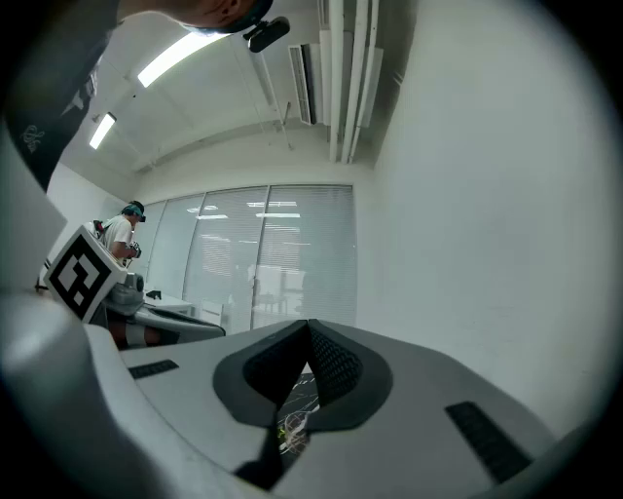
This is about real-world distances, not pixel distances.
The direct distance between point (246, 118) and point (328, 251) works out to 7.8 feet.
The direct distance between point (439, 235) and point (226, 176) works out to 8.8 feet.
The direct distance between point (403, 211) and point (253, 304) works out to 5.7 feet.
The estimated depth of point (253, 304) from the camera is 5.0 feet.
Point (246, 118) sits 5.7 feet from the camera.
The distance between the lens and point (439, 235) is 2.1 feet.
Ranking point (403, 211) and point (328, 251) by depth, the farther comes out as point (328, 251).
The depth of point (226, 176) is 6.6 feet.
